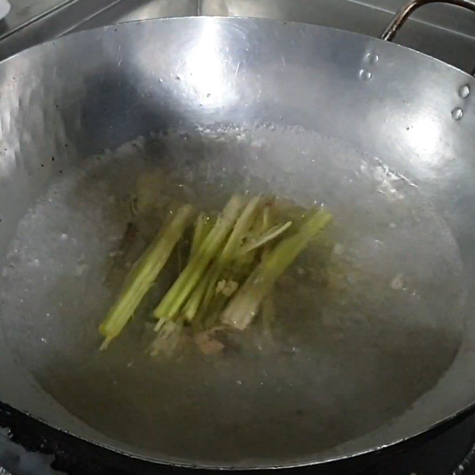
Quick check: the green lemongrass stalk @ x=144, y=274 wider than 0.04 meters?
[A] No
[B] Yes
Answer: [A] No
What's the z-distance of the bundle of lemongrass stalk @ x=217, y=266 from the camera?
[A] 0.326 meters
[B] 0.590 meters
[C] 1.070 meters
[D] 0.180 meters
Answer: [B] 0.590 meters
Give the true size of the bundle of lemongrass stalk @ x=217, y=266 along its longest axis.
[A] 0.768 meters
[B] 0.365 meters
[C] 0.174 meters
[D] 1.613 meters
Answer: [C] 0.174 meters
